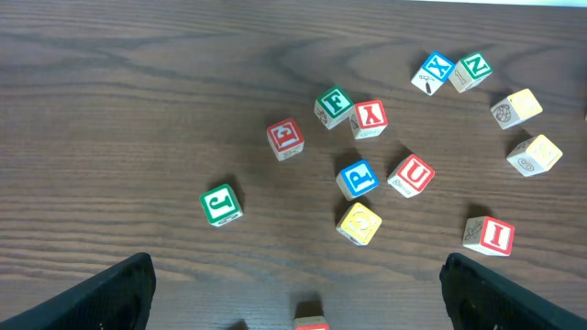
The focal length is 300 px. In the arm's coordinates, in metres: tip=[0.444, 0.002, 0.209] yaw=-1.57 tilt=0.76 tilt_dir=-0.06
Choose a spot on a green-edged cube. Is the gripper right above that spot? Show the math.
Green-edged cube: pixel (218, 201)
Going straight down, the gripper lands at: (282, 262)
Gap right in the picture ≈ -0.062 m
Gap up in the picture ≈ 0.055 m
Picture right, in the arm's axes = (cos(yaw), sin(yaw)) = (cos(-1.57), sin(-1.57)) = (0.001, -1.000)
Picture up, in the arm's axes = (-sin(yaw), cos(yaw)) = (1.000, 0.001)
Move = gap right · picture right + gap up · picture up = -0.062 · (0.001, -1.000) + 0.055 · (1.000, 0.001) = (0.055, 0.062) m
Goal = tip + move = (0.444, 0.002) + (0.055, 0.062) = (0.499, 0.064) m
Distance to move = √(0.055² + 0.062²) = 0.083 m
Lined up (within 0.02 m)? 0.083 ≥ 0.02, so no
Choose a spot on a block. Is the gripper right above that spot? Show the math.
Block: pixel (488, 236)
Going straight down, the gripper lands at: (282, 262)
Gap right in the picture ≈ 0.197 m
Gap up in the picture ≈ 0.024 m
Picture right, in the arm's axes = (cos(yaw), sin(yaw)) = (cos(-1.57), sin(-1.57)) = (0.001, -1.000)
Picture up, in the arm's axes = (-sin(yaw), cos(yaw)) = (1.000, 0.001)
Move = gap right · picture right + gap up · picture up = 0.197 · (0.001, -1.000) + 0.024 · (1.000, 0.001) = (0.024, -0.197) m
Goal = tip + move = (0.444, 0.002) + (0.024, -0.197) = (0.468, -0.195) m
Distance to move = √(0.024² + (-0.197)²) = 0.198 m
Lined up (within 0.02 m)? 0.198 ≥ 0.02, so no
